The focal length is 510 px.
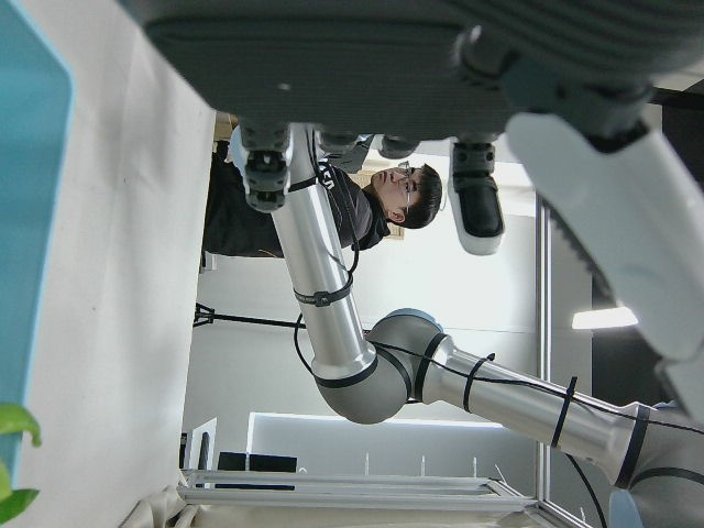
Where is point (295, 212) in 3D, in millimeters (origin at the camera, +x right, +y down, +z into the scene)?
(-73, -61, 636)

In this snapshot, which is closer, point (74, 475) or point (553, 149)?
point (553, 149)

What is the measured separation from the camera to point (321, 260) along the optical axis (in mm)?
647

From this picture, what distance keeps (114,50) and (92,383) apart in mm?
413

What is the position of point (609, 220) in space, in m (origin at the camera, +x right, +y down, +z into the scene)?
(0.039, -0.006, 0.077)

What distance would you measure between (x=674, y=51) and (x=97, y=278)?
26.11 inches

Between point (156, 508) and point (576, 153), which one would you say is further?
point (156, 508)

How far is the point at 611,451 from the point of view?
26.20 inches

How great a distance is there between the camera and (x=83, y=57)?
544mm

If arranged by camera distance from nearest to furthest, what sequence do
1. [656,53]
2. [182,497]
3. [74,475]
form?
[656,53] < [74,475] < [182,497]

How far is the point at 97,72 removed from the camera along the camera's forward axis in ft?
1.90

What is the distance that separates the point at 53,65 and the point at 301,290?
41.5cm

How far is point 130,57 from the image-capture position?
0.68 meters

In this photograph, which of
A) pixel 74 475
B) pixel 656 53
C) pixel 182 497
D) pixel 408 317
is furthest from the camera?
pixel 182 497

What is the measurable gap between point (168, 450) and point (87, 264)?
639 mm

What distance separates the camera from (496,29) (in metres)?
0.06

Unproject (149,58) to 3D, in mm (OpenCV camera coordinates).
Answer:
(-303, -300, 751)

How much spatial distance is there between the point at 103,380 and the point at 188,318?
51.6 cm

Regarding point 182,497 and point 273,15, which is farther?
point 182,497

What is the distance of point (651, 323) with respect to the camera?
3.15 inches

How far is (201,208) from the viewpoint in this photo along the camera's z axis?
1.22 meters

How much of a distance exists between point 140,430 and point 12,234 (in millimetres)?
663

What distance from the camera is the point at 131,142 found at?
70.3 centimetres
